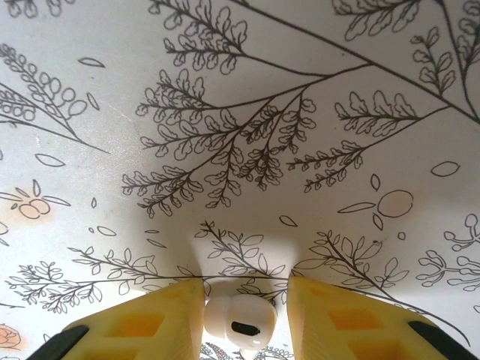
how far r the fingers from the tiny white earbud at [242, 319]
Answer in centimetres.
I estimate 0.8 centimetres.
